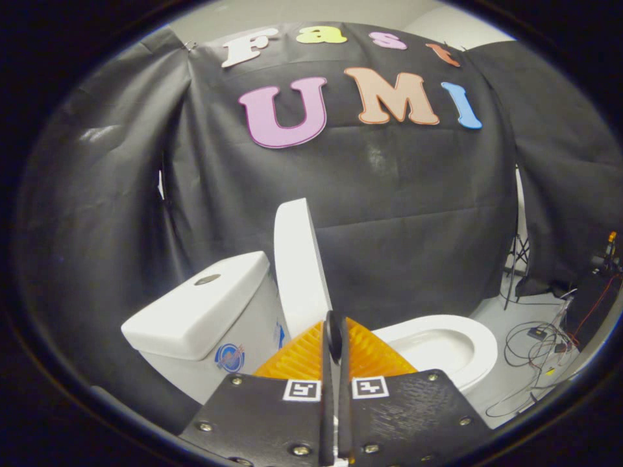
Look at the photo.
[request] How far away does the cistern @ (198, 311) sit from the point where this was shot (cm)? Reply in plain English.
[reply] Maybe 17.8 cm.
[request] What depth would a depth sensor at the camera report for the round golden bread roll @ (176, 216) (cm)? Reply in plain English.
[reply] I don't see a round golden bread roll.
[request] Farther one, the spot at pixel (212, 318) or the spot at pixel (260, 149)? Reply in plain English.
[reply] the spot at pixel (260, 149)
